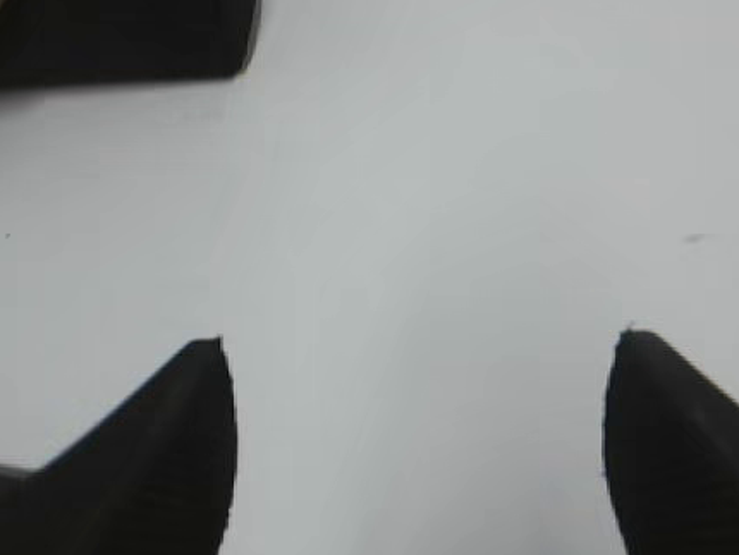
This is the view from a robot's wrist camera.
nearer the camera? the point at [726, 461] or the point at [275, 409] The point at [726, 461]
If I'm looking through this camera, how far away is the point at [525, 24]? Give it in millimetres. 436 millimetres
Please verify whether the lens is less than 200 millimetres from the point at [86, 45]. Write 1 for yes and 0 for no. 0
Estimate depth: the point at [681, 150]. Give it in millimetres. 393 millimetres
Compare the depth of the point at [659, 437] and the point at [373, 394]; which is closer to the camera? The point at [659, 437]
Measure the point at [726, 461] to the point at [681, 150], straight line. Give it in millimetres. 339 millimetres
